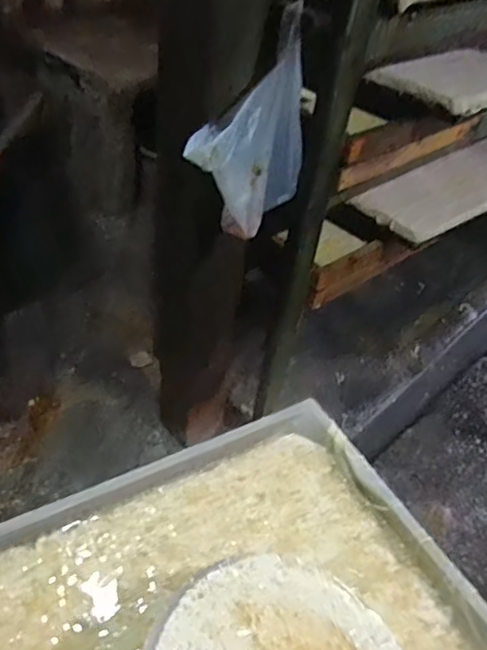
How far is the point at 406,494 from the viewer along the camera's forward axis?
1.74m

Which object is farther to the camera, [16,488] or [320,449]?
[16,488]

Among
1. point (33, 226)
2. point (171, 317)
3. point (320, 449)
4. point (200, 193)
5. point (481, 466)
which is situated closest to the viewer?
point (320, 449)

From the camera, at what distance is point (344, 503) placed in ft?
2.50

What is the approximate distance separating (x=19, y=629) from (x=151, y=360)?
1.46 metres

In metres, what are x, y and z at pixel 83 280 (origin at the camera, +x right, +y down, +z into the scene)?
(-0.590, -0.164, 2.124)

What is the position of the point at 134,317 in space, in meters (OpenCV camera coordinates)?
(-0.413, -0.027, 2.188)

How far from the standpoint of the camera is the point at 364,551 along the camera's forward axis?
0.71 metres

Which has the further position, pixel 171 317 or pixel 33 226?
pixel 33 226

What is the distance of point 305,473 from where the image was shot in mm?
793

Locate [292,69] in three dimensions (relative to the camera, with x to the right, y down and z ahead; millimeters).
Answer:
(87, -457, 1042)

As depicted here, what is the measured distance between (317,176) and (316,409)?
1.826 ft

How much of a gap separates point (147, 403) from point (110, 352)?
0.31 meters

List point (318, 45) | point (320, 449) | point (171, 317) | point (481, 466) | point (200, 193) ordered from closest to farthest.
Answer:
point (320, 449) → point (318, 45) → point (200, 193) → point (171, 317) → point (481, 466)

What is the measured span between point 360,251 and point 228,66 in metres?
0.60

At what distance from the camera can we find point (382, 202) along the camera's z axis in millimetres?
1644

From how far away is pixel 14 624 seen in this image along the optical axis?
2.023 ft

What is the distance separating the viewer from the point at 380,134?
133.3 cm

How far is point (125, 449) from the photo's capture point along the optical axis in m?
1.71

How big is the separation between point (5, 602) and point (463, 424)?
5.472 ft

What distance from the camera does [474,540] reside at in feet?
5.28

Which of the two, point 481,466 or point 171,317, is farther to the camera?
point 481,466

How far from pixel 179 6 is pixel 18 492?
127.8 cm
